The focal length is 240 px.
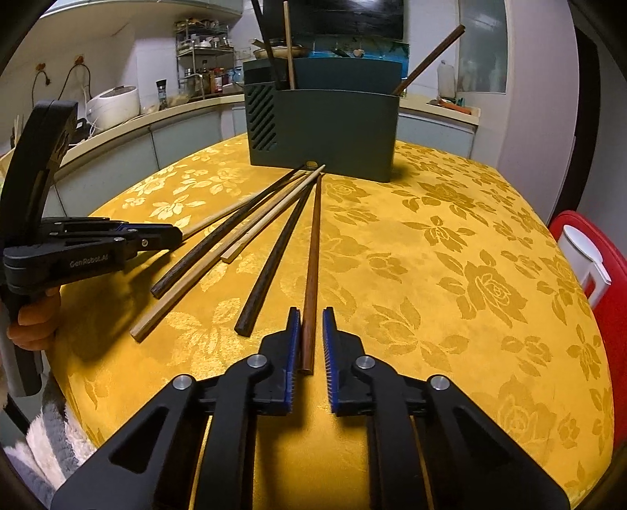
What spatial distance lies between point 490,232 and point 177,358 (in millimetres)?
298

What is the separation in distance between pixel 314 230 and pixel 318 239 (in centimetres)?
1.2

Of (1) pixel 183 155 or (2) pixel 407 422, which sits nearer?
(2) pixel 407 422

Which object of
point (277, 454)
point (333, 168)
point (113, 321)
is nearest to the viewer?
point (277, 454)

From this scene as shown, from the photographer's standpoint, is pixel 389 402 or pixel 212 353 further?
pixel 212 353

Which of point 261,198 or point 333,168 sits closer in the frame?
point 261,198

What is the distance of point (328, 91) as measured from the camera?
0.781ft

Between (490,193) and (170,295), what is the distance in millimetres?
434

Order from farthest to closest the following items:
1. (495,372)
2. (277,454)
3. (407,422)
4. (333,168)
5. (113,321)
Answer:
(333,168) > (113,321) > (495,372) > (277,454) > (407,422)

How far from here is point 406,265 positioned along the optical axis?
168 mm

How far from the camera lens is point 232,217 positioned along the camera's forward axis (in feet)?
0.691

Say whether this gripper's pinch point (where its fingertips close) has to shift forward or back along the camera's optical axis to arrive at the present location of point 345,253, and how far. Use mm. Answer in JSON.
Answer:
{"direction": "forward", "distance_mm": 50}

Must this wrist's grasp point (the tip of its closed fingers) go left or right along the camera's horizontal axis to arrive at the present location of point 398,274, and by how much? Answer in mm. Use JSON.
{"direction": "right", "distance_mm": 60}

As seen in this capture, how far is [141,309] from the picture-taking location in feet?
0.434

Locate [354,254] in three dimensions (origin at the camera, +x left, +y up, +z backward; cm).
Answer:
(-3.3, 0.3, -17.9)

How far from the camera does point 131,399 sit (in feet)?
0.277

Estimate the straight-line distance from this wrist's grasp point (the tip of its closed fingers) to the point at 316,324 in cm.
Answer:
0.3

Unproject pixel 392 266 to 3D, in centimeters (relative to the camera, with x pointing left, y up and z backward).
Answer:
(-5.9, -0.6, -16.8)

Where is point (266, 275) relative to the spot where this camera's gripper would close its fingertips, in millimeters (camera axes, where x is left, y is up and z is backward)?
(30, 25, -25)

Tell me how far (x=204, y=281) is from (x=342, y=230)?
0.387 feet

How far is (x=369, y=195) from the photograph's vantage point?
10.20 inches

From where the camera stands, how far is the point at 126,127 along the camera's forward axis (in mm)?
550

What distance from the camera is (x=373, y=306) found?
14.0 centimetres

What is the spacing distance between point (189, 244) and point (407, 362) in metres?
0.184

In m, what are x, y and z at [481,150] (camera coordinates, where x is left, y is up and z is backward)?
(-0.648, 0.408, -0.680)

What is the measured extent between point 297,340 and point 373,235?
0.128 metres

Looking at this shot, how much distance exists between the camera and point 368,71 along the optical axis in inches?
9.38
